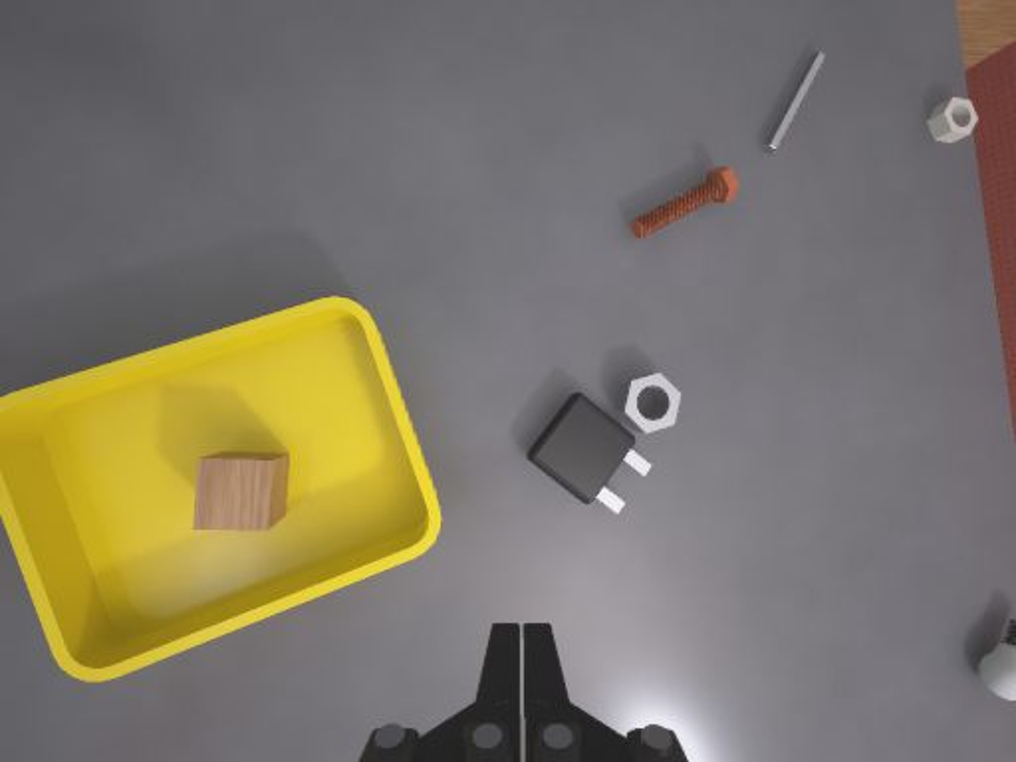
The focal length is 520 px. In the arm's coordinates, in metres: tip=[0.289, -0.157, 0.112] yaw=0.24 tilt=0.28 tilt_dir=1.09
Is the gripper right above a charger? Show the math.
Charger: pixel (586, 451)
Where the gripper would land: (467, 518)
Offset right in the image ≈ 0.054 m
Offset up in the image ≈ 0.031 m
Image right, in the arm's axes = (cos(yaw), sin(yaw)) = (cos(0.24), sin(0.24)) = (0.971, 0.238)
Image up, in the arm's axes = (-sin(yaw), cos(yaw)) = (-0.238, 0.971)
Move = offset right × image right + offset up × image up = 0.054 × (0.971, 0.238) + 0.031 × (-0.238, 0.971) = (0.045, 0.043) m
Goal = tip + move = (0.289, -0.157) + (0.045, 0.043) = (0.334, -0.114) m
Length of the move = √(0.045² + 0.043²) = 0.062 m
Lined up (within 0.02 m)? 0.062 ≥ 0.02, so no
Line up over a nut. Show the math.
Nut: pixel (661, 409)
Where the gripper would land: (467, 518)
Offset right in the image ≈ 0.095 m
Offset up in the image ≈ 0.050 m
Image right, in the arm's axes = (cos(yaw), sin(yaw)) = (cos(0.24), sin(0.24)) = (0.971, 0.238)
Image up, in the arm's axes = (-sin(yaw), cos(yaw)) = (-0.238, 0.971)
Move = offset right × image right + offset up × image up = 0.095 × (0.971, 0.238) + 0.050 × (-0.238, 0.971) = (0.080, 0.071) m
Goal = tip + move = (0.289, -0.157) + (0.080, 0.071) = (0.369, -0.086) m
Length of the move = √(0.080² + 0.071²) = 0.107 m
Lined up before the move (within 0.02 m)? 0.107 ≥ 0.02, so no
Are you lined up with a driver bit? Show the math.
Driver bit: pixel (794, 102)
Where the gripper would land: (467, 518)
Offset right in the image ≈ 0.172 m
Offset up in the image ≈ 0.209 m
Image right, in the arm's axes = (cos(yaw), sin(yaw)) = (cos(0.24), sin(0.24)) = (0.971, 0.238)
Image up, in the arm's axes = (-sin(yaw), cos(yaw)) = (-0.238, 0.971)
Move = offset right × image right + offset up × image up = 0.172 × (0.971, 0.238) + 0.209 × (-0.238, 0.971) = (0.117, 0.244) m
Goal = tip + move = (0.289, -0.157) + (0.117, 0.244) = (0.406, 0.087) m
Length of the move = √(0.117² + 0.244²) = 0.271 m
Lined up (within 0.02 m)? 0.271 ≥ 0.02, so no
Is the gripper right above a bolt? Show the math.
Bolt: pixel (711, 189)
Where the gripper would land: (467, 518)
Offset right in the image ≈ 0.120 m
Offset up in the image ≈ 0.158 m
Image right, in the arm's axes = (cos(yaw), sin(yaw)) = (cos(0.24), sin(0.24)) = (0.971, 0.238)
Image up, in the arm's axes = (-sin(yaw), cos(yaw)) = (-0.238, 0.971)
Move = offset right × image right + offset up × image up = 0.120 × (0.971, 0.238) + 0.158 × (-0.238, 0.971) = (0.079, 0.182) m
Goal = tip + move = (0.289, -0.157) + (0.079, 0.182) = (0.368, 0.025) m
Length of the move = √(0.079² + 0.182²) = 0.198 m
Lined up (within 0.02 m)? 0.198 ≥ 0.02, so no
